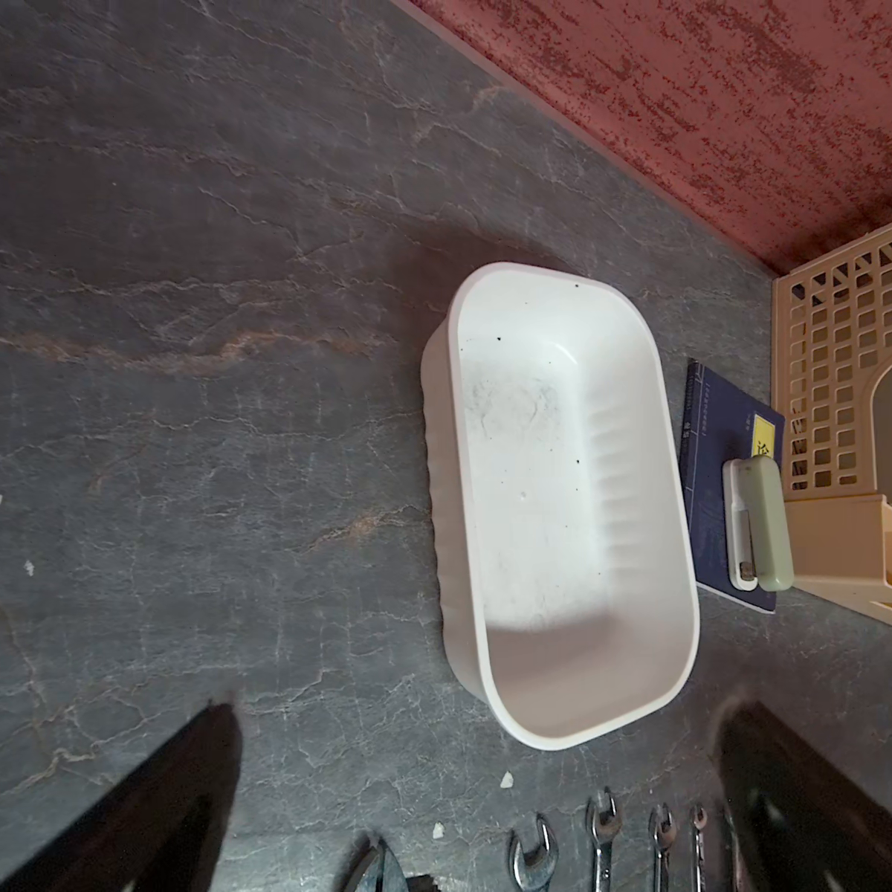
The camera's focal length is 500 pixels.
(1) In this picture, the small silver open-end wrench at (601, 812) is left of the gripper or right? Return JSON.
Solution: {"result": "right"}
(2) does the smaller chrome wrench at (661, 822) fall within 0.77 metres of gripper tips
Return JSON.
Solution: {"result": true}
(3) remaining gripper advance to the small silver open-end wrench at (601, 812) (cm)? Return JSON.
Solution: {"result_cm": 13.2}
